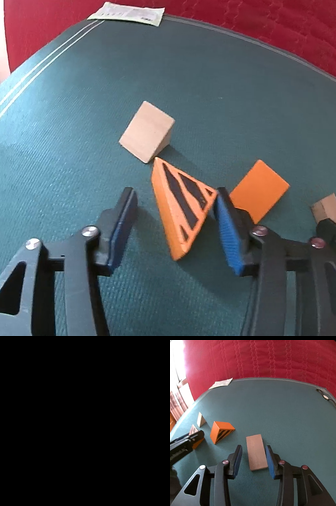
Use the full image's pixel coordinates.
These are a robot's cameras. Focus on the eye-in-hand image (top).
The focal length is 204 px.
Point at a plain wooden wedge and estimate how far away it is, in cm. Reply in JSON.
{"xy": [147, 137], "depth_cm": 15.1}
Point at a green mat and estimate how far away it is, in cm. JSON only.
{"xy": [60, 112], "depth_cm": 17.0}
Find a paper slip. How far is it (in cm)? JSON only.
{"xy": [128, 14], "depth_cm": 35.7}
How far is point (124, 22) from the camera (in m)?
0.34
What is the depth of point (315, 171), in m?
0.18
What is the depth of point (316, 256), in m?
0.06
